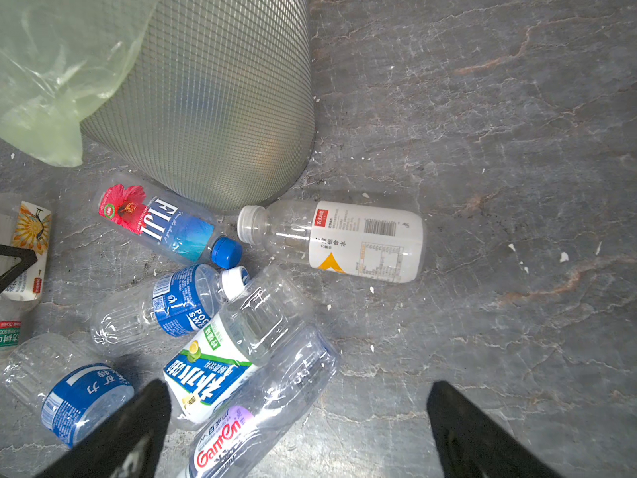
In terms of distance to the camera, between the surface at column 337, row 304 and the surface at column 249, row 351 the larger belongs to the surface at column 337, row 304.
Between the surface at column 485, row 37 and the surface at column 618, row 448, the greater distance from the camera belongs to the surface at column 485, row 37.
Measured from the camera, the surface at column 245, row 356 is 237 mm away.
Measured from the camera, the farther of the surface at column 190, row 52 and the surface at column 480, row 260 is the surface at column 480, row 260.
